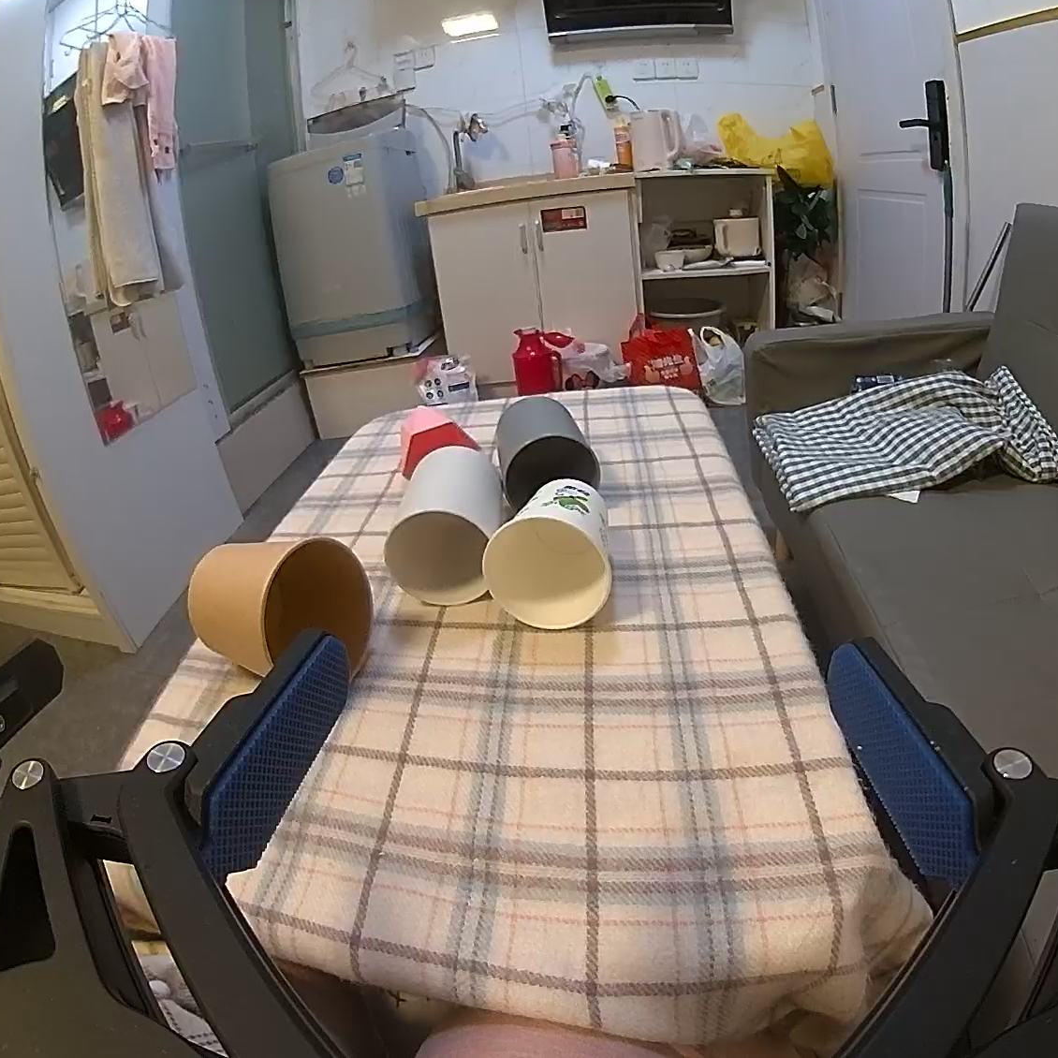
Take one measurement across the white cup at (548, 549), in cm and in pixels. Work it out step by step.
Actual size ≈ 6.9 cm
Endpoints: (517, 516), (602, 604)
Apparent size = √((602 - 517)² + (604 - 516)²) = 122 px
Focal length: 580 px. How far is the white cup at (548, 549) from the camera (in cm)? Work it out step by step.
Depth = focal length · actual size / apparent size = 580 · 6.9 / 122 = 32.8 cm
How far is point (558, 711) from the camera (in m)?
0.274
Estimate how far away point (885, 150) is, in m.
1.477
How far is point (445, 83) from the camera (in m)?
1.919
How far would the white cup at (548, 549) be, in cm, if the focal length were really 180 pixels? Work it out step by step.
Depth = focal length · actual size / apparent size = 180 · 6.9 / 122 = 10.2 cm
